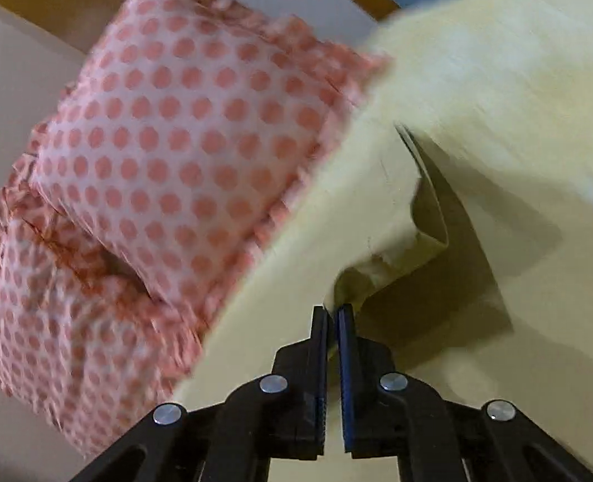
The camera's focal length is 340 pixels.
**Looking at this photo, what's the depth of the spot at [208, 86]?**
It's about 34.3 centimetres away.

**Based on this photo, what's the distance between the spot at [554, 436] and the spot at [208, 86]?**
My estimate is 40.1 centimetres.

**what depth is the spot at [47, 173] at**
37.9 centimetres from the camera.

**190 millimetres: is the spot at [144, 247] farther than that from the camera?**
Yes

